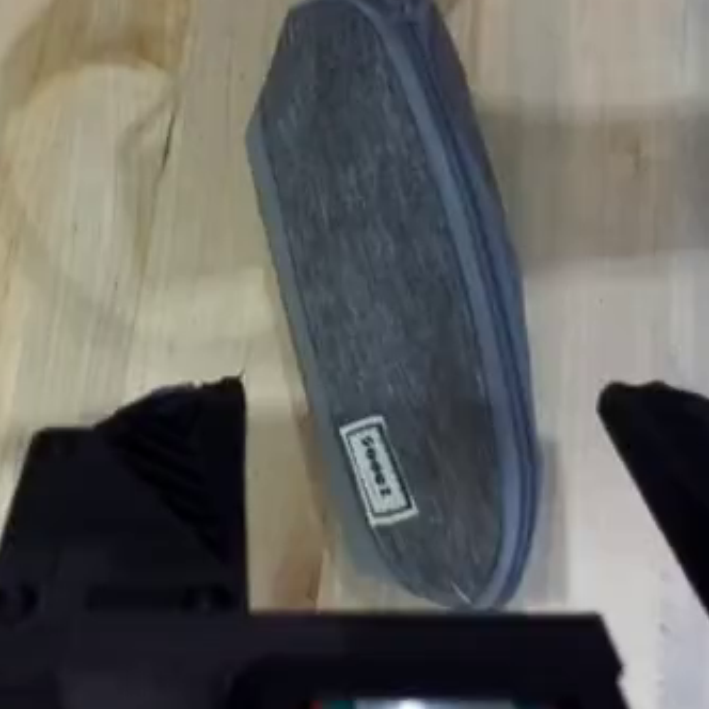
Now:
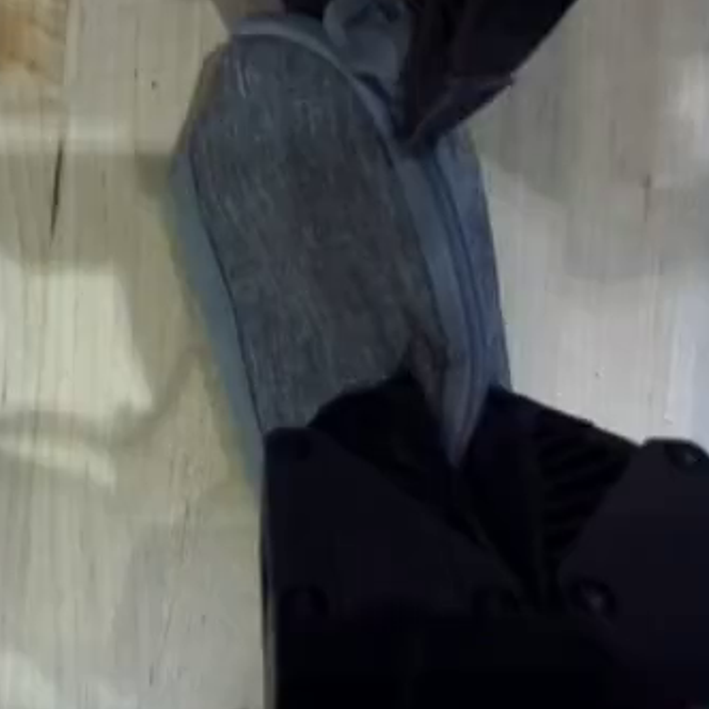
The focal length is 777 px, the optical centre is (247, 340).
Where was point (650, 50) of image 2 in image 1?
[631, 56]
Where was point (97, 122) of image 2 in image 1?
[199, 105]
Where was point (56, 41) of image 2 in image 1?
[176, 49]
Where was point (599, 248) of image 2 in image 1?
[597, 201]
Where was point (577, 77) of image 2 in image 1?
[570, 75]
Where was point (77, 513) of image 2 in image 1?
[162, 377]
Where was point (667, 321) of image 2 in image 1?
[664, 262]
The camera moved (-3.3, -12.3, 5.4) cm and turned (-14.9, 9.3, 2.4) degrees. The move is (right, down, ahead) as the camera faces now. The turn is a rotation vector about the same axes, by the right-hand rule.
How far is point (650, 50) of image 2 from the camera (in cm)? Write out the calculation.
Match in image 1: (631, 56)
Lens distortion: small
Corrected for the turn = (631, 56) rotated by (14.9, -9.3, -2.4) degrees = (509, -189)
Parallax in y = -189 - 50 = -239 px
Pixels from centre = -189 - 340 = -529 px
Depth = (focal length · move down - pixels from centre · move ahead) / parallax = (777 · (-12.3) - (-529) · 5.4) / (-239) = (-9557.1 - (-2856.6)) / (-239) = -6700.5 / (-239) = 28.0 cm
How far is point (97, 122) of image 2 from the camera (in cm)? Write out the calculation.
Match in image 1: (199, 105)
Lens distortion: small
Corrected for the turn = (199, 105) rotated by (14.9, -9.3, -2.4) degrees = (39, -145)
Parallax in y = -145 - 122 = -267 px
Pixels from centre = -145 - 340 = -485 px
Depth = (focal length · move down - pixels from centre · move ahead) / parallax = (777 · (-12.3) - (-485) · 5.4) / (-267) = (-9557.1 - (-2619)) / (-267) = -6938.1 / (-267) = 26.0 cm
